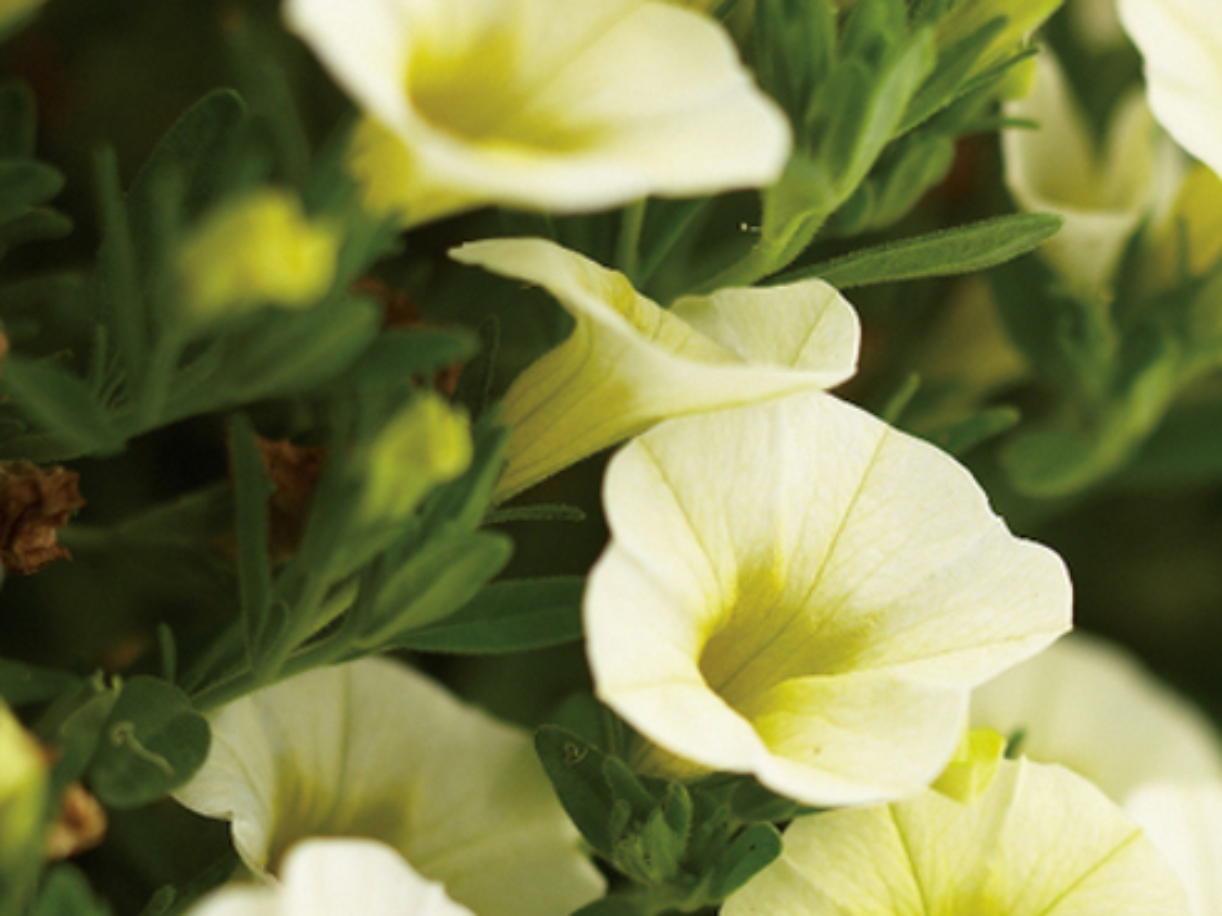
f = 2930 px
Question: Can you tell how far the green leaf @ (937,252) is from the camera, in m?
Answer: 0.170 meters

